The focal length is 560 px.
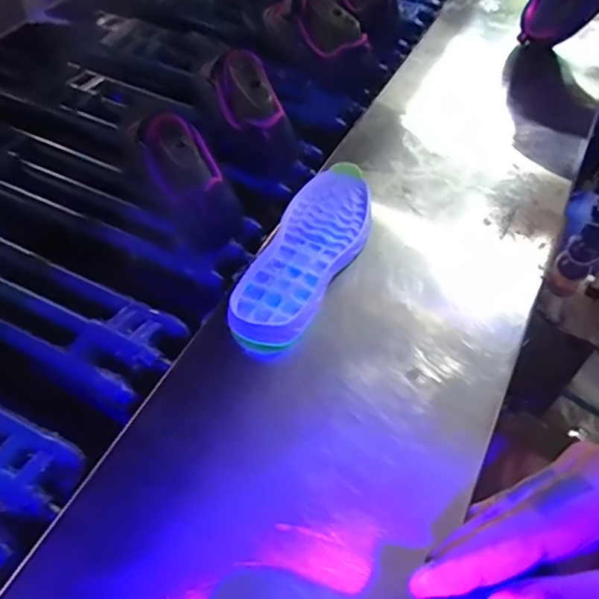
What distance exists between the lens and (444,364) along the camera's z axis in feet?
1.435

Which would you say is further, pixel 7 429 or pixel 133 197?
pixel 133 197

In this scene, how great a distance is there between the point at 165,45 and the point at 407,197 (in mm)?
447

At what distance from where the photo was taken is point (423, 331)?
1.502 feet

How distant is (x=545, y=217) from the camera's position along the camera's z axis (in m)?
0.537

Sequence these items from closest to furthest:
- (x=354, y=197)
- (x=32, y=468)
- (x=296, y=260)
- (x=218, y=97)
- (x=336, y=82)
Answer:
1. (x=32, y=468)
2. (x=296, y=260)
3. (x=354, y=197)
4. (x=218, y=97)
5. (x=336, y=82)

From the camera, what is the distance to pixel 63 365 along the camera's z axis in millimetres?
484

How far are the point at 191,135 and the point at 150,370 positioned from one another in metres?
0.227

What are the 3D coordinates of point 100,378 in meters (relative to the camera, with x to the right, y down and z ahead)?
(-0.171, 0.067, 0.476)

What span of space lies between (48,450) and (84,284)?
169 millimetres

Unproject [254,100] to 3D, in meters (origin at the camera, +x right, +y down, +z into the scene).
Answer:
(-0.046, -0.202, 0.566)

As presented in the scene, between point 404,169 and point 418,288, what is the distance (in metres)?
0.157

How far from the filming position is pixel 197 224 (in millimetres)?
523

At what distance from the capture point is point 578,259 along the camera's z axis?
45.6 cm

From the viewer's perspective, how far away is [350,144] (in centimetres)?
61.8

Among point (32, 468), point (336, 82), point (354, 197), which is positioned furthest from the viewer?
point (336, 82)

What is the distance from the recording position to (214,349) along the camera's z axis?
45.8cm

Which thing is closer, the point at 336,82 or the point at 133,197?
the point at 133,197

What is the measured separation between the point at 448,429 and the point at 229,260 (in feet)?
0.869

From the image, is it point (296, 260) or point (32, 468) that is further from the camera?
point (296, 260)

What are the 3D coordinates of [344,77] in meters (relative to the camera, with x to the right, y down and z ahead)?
(0.057, -0.280, 0.700)

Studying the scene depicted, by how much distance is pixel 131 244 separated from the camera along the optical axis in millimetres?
577

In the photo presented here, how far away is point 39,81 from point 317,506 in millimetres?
671
